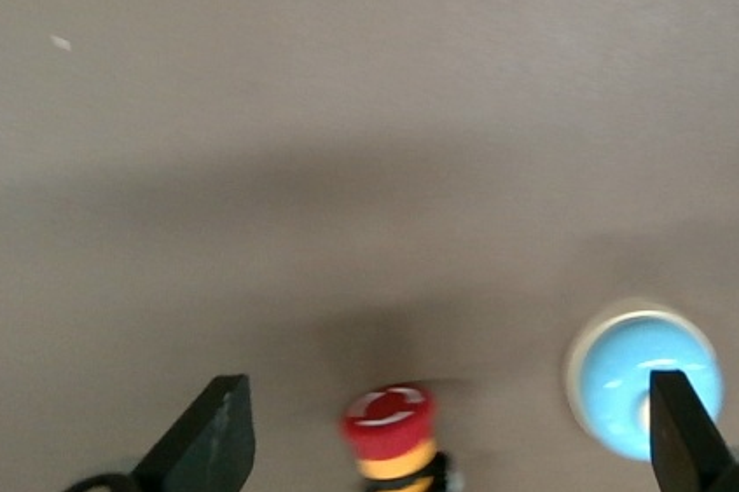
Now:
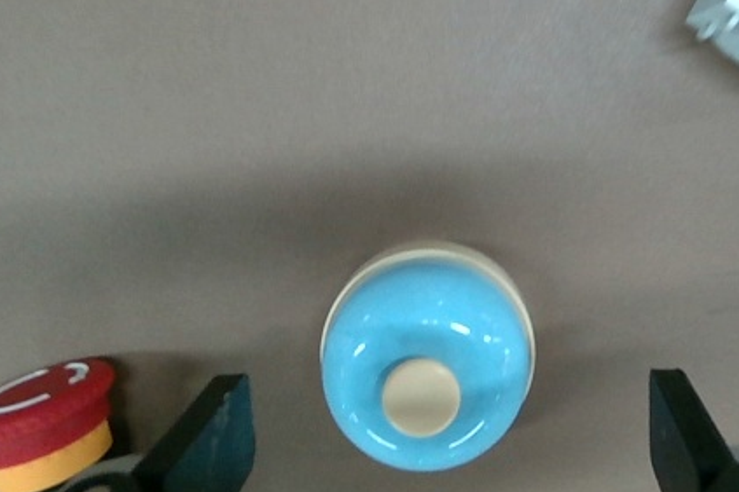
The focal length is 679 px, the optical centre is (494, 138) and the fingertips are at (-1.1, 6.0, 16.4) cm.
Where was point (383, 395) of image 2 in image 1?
[636, 413]
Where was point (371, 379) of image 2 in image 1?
[625, 402]
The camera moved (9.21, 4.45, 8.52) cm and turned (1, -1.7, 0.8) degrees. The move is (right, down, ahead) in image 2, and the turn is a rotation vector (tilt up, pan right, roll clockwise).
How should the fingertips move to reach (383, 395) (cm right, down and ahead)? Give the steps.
In image 1: (636, 413)
Lens distortion: small
Corrected for the turn = (636, 413) rotated by (-1, 1.7, -0.8) degrees = (662, 427)
Parallax in x = 662 - 383 = 279 px
Pixels from centre = 662 - 494 = 168 px
Depth = (focal length · move right - pixels from centre · move ahead) / parallax = (679 · 9.21 - 168 · 8.52) / 279 = (6253.59 - 1431.36) / 279 = 4822.23 / 279 = 17.3 cm
Right of the camera = (x - centre x) · depth / focal length = (383 - 494) · 17.3 / 679 = -2.8 cm
Down from the camera = (y - centre y) · depth / focal length = (395 - 138) · 17.3 / 679 = 6.5 cm
From the fingertips = (right, down, depth) - fingertips = (-2.8, 6.5, 17.3) - (-1.1, 6.0, 16.4) = (-1.7, 0.5, 0.9) cm
Between the fingers? maybe
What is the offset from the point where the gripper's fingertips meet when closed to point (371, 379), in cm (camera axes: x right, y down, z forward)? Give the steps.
In image 1: (625, 402)
Lens distortion: small
Corrected for the turn = (625, 402) rotated by (-1, 1.7, -0.8) degrees = (651, 415)
Parallax in x = 651 - 371 = 280 px
Pixels from centre = 651 - 494 = 157 px
Depth = (focal length · move right - pixels from centre · move ahead) / parallax = (679 · 9.21 - 157 · 8.52) / 280 = (6253.59 - 1337.64) / 280 = 4915.95 / 280 = 17.6 cm
Right of the camera = (x - centre x) · depth / focal length = (371 - 494) · 17.6 / 679 = -3.2 cm
Down from the camera = (y - centre y) · depth / focal length = (379 - 138) · 17.6 / 679 = 6.2 cm
From the fingertips = (right, down, depth) - fingertips = (-3.2, 6.2, 17.6) - (-1.1, 6.0, 16.4) = (-2.1, 0.2, 1.2) cm
Between the fingers? maybe
